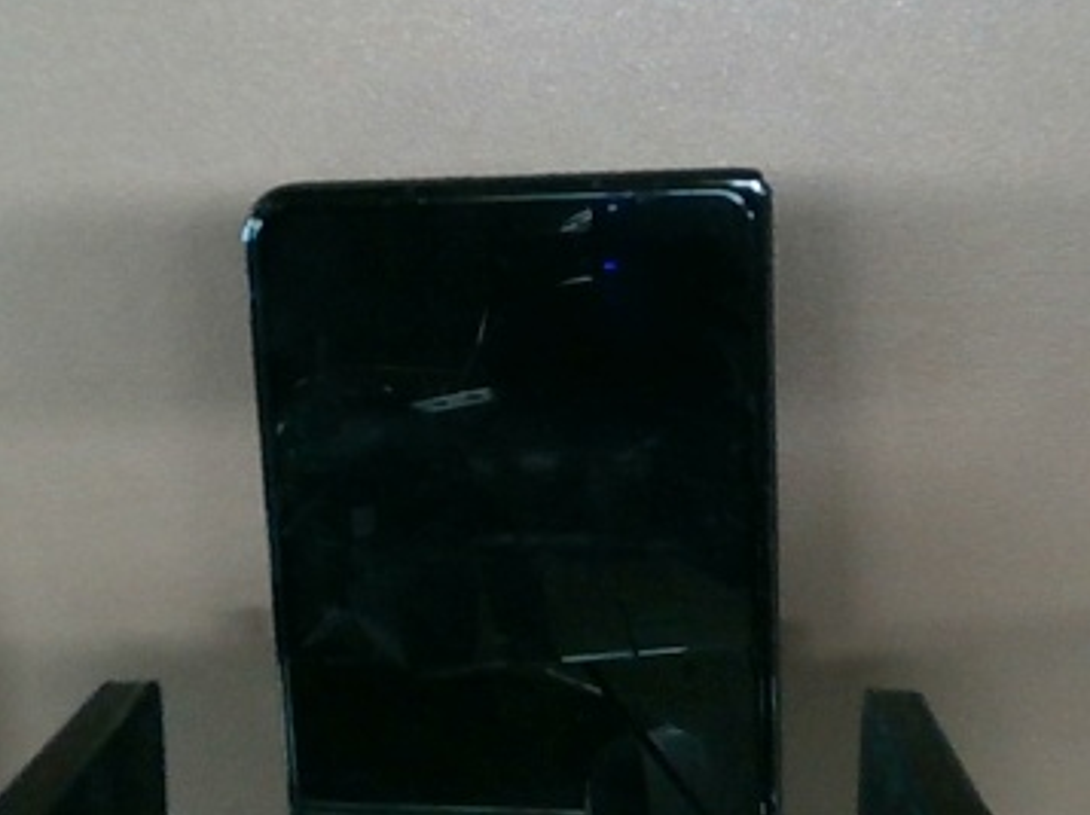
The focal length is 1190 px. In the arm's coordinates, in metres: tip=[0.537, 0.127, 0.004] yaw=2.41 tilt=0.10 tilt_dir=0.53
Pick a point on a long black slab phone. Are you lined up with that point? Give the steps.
Long black slab phone: pixel (517, 575)
Spot straight below the gripper: (515, 713)
Gap right in the picture ≈ 0.001 m
Gap up in the picture ≈ 0.021 m
Picture right, in the arm's axes = (cos(yaw), sin(yaw)) = (cos(2.41), sin(2.41)) = (-0.744, 0.668)
Picture up, in the arm's axes = (-sin(yaw), cos(yaw)) = (-0.668, -0.744)
Move = gap right × picture right + gap up × picture up = 0.001 × (-0.744, 0.668) + 0.021 × (-0.668, -0.744) = (-0.015, -0.015) m
New position = tip + move = (0.537, 0.127) + (-0.015, -0.015) = (0.522, 0.112) m
Length of the move = √((-0.015)² + (-0.015)²) = 0.021 m
Lined up (within 0.02 m)? 0.021 ≥ 0.02, so no
